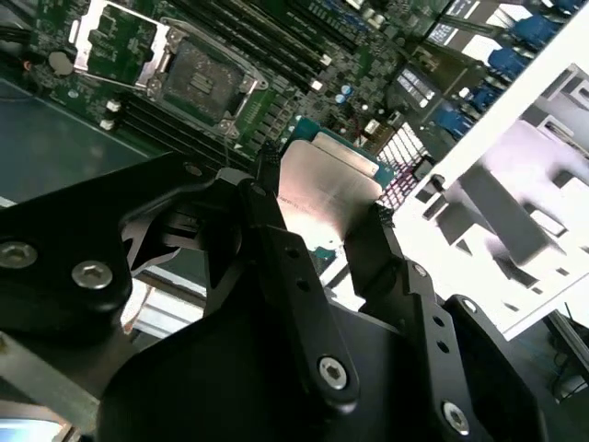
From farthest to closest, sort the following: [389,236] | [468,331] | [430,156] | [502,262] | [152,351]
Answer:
[502,262], [430,156], [389,236], [468,331], [152,351]

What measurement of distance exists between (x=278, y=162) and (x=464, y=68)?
156 mm

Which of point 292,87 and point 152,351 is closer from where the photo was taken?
point 152,351

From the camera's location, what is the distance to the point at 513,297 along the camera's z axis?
19.55 inches

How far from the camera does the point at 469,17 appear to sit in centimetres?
30.0

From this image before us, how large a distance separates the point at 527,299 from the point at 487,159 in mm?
241

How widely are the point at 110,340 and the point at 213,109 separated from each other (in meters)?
0.305

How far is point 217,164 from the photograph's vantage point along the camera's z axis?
0.371 metres

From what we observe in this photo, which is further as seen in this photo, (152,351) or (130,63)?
(130,63)

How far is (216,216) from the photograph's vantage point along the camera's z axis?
0.104 metres

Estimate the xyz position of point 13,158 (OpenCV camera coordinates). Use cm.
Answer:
(-20.7, -4.5, 26.7)

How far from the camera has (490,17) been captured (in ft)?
1.000

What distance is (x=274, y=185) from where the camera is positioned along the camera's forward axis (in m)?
0.120

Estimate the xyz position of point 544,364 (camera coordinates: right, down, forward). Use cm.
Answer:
(131.8, 76.0, 189.2)

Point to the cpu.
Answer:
[327,189]

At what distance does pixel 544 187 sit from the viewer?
394mm

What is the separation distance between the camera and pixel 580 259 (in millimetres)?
457

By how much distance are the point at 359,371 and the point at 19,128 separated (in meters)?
0.345
